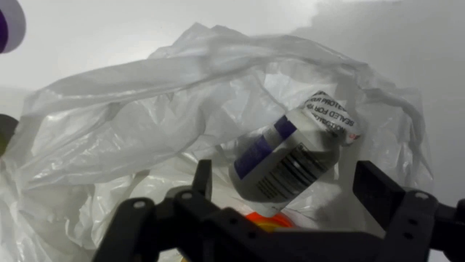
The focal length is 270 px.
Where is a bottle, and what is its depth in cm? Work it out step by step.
Pixel: (292, 154)
Edge pixels: (241, 196), (345, 109)
Size in the image = sqrt((345 - 241)^2 + (196 - 109)^2) = 136 px
True size: about 7.9 cm
Distance = focal length * true size / size in the image = 270 * 7.9 / 136 = 15.7 cm
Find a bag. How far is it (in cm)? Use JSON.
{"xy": [120, 126], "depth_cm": 17.3}
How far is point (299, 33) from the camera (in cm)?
18.6
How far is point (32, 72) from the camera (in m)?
0.21
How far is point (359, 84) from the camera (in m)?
0.15
